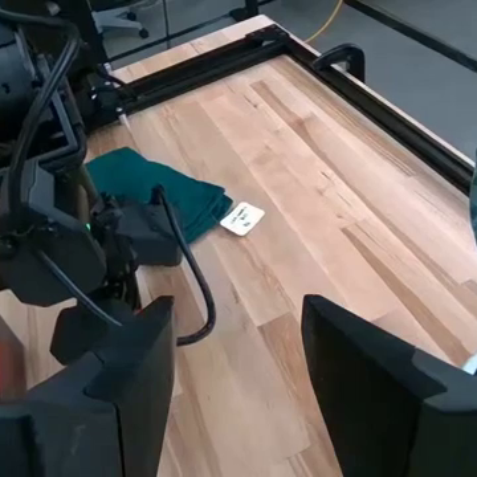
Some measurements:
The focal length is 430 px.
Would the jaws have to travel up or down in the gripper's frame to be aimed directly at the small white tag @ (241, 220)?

down

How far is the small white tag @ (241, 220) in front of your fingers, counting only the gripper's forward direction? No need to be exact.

about 16 in

